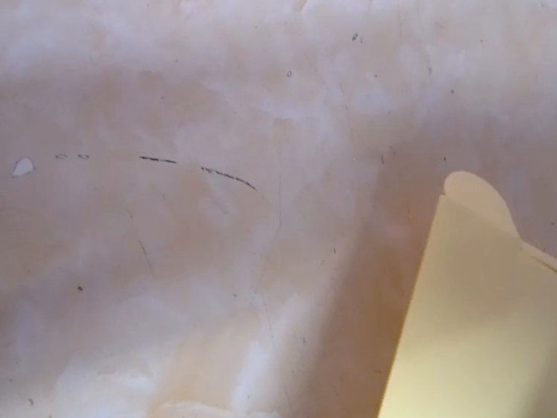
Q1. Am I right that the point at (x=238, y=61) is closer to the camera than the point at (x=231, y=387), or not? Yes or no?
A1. no

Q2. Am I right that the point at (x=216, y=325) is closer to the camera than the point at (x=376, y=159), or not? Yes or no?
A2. yes

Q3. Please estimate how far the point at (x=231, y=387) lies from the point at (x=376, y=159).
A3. About 116 mm apart.

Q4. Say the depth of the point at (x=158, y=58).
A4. The camera is 207 mm from the point at (x=158, y=58).

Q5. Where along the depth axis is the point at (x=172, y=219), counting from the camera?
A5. About 195 mm from the camera.

